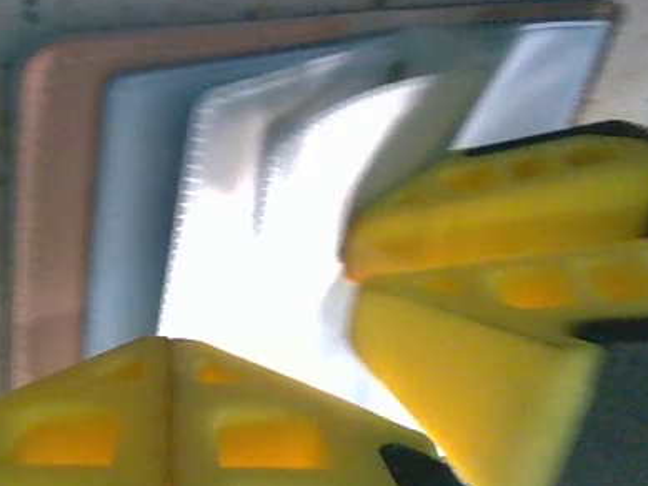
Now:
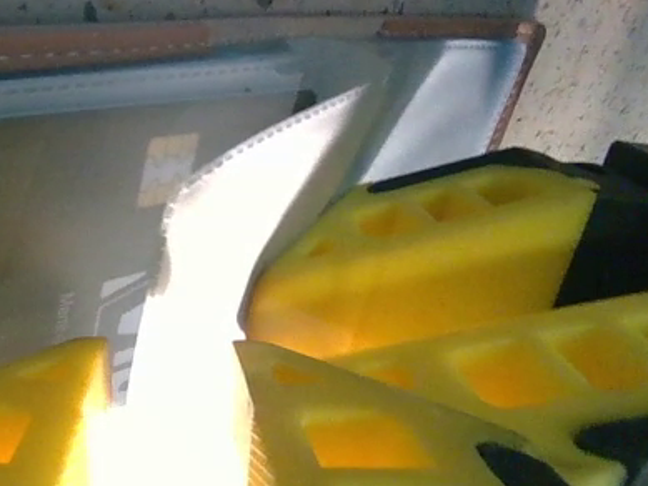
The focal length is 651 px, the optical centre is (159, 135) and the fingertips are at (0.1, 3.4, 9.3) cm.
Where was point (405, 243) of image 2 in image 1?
[485, 195]
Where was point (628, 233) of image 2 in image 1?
out of view
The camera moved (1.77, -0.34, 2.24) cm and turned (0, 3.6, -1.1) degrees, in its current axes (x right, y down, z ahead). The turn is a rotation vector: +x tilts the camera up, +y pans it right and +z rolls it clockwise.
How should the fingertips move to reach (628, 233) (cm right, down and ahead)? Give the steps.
Match in image 1: out of view, so can't triangulate
Depth by eye ~ 11.5 cm
Right of the camera = (x - centre x) * depth / focal length = (628 - 159) * 11.5 / 651 = 8.3 cm
Down from the camera = (y - centre y) * depth / focal length = (233 - 135) * 11.5 / 651 = 1.7 cm
From the fingertips = (right, down, depth) - fingertips = (8.3, 1.7, 11.5) - (0.1, 3.4, 9.3) = (8.2, -1.7, 2.2) cm
Between the fingers? no
